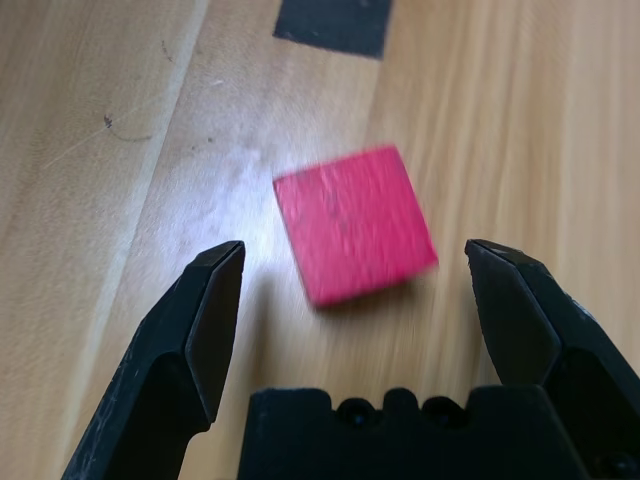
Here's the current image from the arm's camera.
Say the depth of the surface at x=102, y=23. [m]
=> about 0.167 m
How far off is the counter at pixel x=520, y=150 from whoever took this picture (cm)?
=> about 15.7 cm
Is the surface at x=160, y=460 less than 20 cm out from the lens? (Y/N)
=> Y
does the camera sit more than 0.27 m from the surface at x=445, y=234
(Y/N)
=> N
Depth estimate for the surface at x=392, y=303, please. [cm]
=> about 14.2 cm
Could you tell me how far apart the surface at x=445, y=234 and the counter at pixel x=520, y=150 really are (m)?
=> about 0.048 m
